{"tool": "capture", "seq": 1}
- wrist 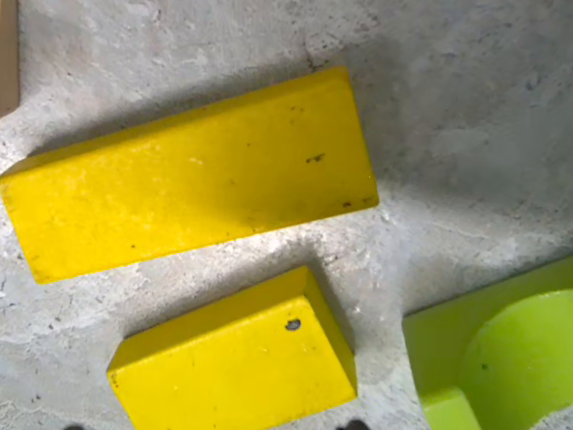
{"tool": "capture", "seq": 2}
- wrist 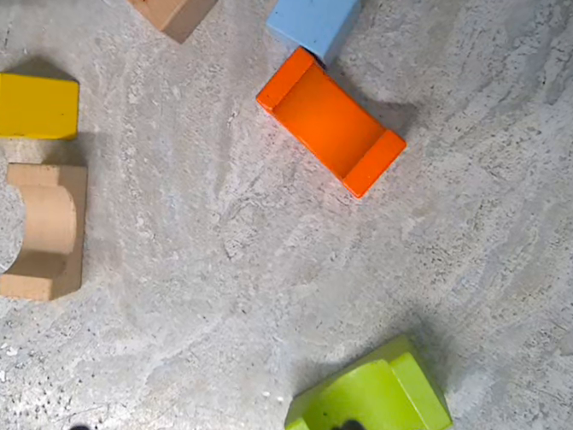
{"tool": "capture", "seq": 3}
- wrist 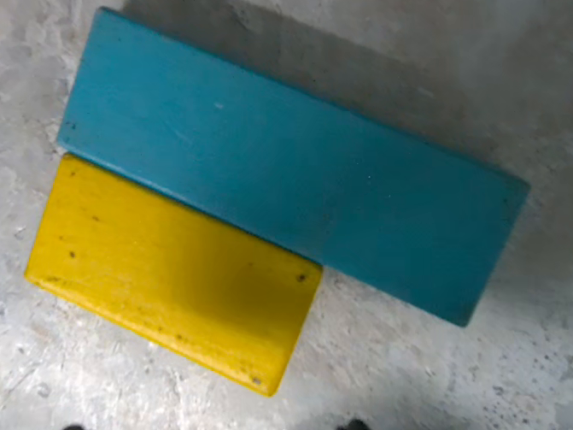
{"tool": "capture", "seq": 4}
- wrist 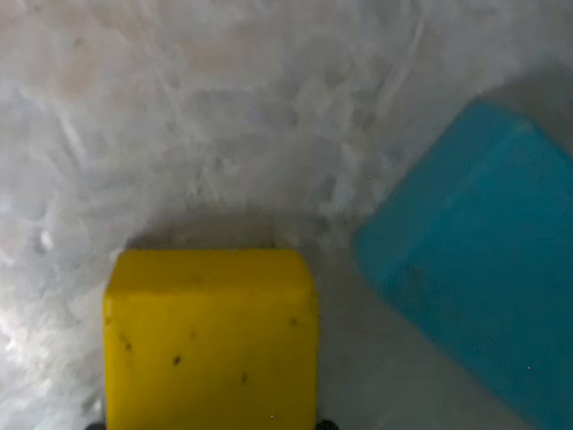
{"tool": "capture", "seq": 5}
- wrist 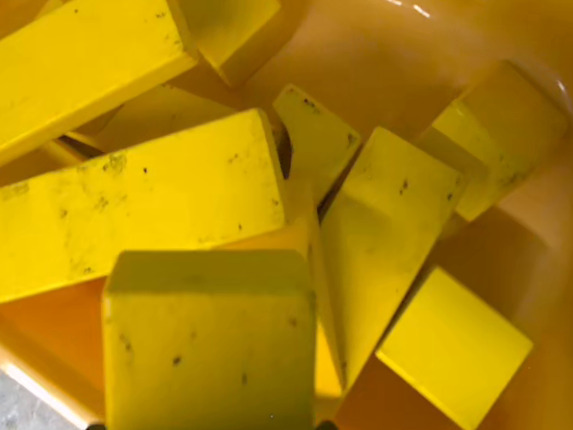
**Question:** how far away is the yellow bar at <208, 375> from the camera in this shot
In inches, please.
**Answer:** 3.2 inches

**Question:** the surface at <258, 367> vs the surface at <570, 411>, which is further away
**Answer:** The surface at <570, 411>

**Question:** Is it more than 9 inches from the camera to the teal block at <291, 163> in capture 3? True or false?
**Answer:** False

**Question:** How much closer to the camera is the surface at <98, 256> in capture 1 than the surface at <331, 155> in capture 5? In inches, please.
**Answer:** 1.3 inches

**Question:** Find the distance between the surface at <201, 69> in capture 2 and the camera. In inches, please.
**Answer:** 11.0 inches

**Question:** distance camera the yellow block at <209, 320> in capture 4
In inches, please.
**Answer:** 3.0 inches

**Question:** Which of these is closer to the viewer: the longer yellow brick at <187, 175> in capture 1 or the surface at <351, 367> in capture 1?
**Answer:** The longer yellow brick at <187, 175> in capture 1

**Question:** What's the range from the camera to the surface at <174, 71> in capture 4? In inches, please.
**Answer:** 3.1 inches

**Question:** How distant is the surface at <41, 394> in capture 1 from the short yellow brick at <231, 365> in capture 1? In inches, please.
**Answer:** 2.7 inches

